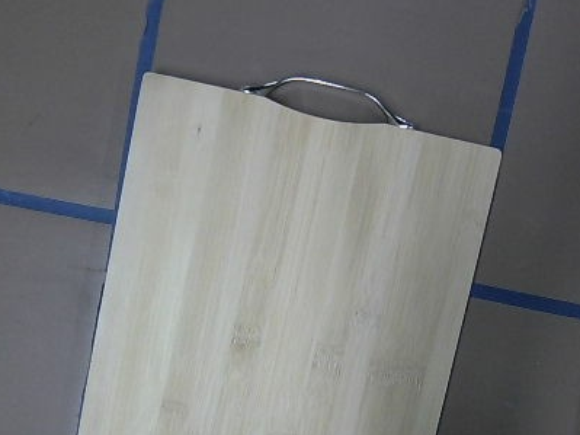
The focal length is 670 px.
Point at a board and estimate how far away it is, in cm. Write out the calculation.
Pixel: (294, 262)
Endpoints: (101, 307), (446, 382)
Size in the image = √((446 − 101)² + (382 − 307)²) = 353 px
Physical size ≈ 24.1 cm
Distance from the camera = focal length × physical size / size in the image = 670 × 24.1 / 353 = 45.7 cm
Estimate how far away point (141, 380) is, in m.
0.46
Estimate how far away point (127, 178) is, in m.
0.45
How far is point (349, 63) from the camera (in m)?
0.45
